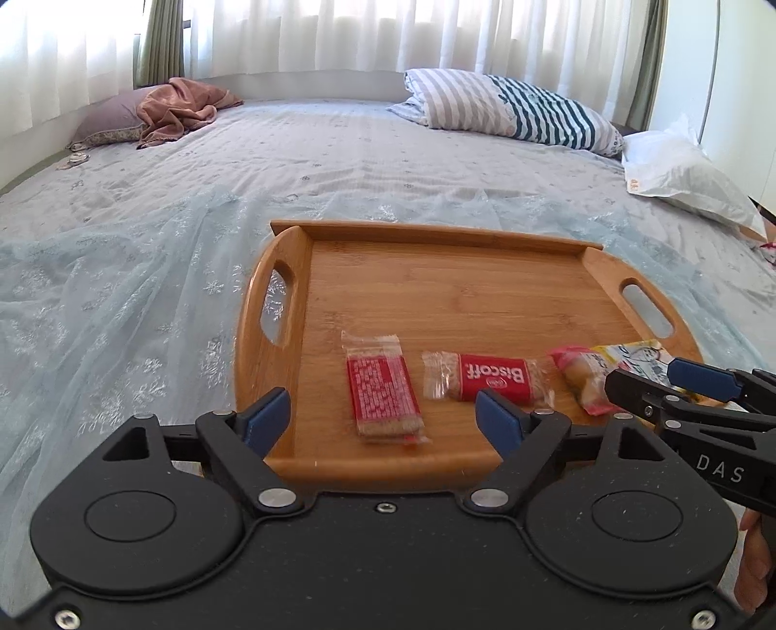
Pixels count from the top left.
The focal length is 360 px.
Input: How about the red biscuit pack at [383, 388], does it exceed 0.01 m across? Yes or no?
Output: yes
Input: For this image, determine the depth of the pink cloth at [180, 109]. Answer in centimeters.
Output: Its depth is about 77.7 cm.
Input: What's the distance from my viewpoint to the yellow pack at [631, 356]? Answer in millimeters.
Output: That's 232 mm.
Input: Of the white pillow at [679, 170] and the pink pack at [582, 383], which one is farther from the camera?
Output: That would be the white pillow.
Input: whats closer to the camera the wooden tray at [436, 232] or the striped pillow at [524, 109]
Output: Going with the wooden tray.
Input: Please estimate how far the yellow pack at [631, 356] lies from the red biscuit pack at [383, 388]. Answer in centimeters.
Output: Roughly 19.2 cm in a straight line.
